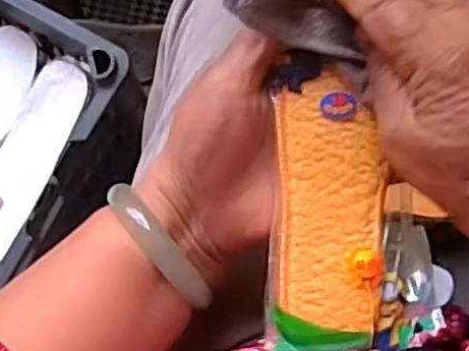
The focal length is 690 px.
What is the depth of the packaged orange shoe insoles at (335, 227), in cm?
32.9
